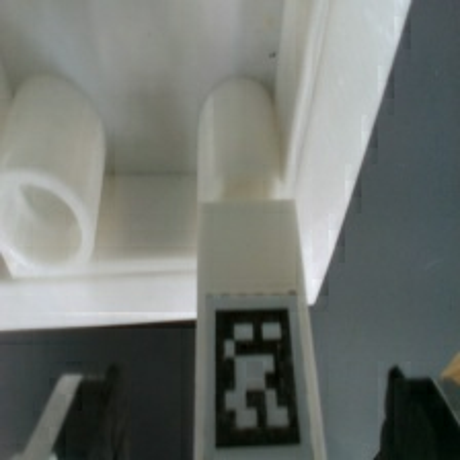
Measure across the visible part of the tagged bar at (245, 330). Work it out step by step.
Actual size ≈ 3.0 cm
Edges: (198, 330), (309, 330)
Apparent size = 309 − 198 = 111 px
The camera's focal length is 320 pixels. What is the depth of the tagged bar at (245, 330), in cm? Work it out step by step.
Depth = focal length × actual size ÷ apparent size = 320 × 3.0 ÷ 111 = 8.6 cm
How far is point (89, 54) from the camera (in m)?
0.11
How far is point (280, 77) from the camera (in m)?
0.11
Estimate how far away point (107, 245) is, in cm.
12.5
